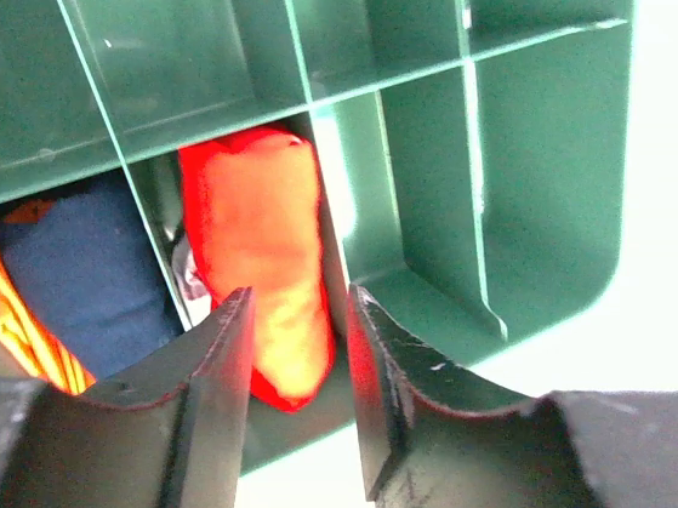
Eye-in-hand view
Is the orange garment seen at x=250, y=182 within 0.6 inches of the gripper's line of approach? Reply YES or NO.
NO
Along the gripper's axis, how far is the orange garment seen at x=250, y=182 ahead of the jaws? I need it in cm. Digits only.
2.7
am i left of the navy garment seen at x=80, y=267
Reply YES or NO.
NO
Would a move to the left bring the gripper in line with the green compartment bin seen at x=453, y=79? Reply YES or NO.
NO
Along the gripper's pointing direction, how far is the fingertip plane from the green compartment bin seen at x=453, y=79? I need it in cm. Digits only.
7.3
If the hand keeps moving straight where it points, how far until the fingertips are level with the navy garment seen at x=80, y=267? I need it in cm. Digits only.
0.5
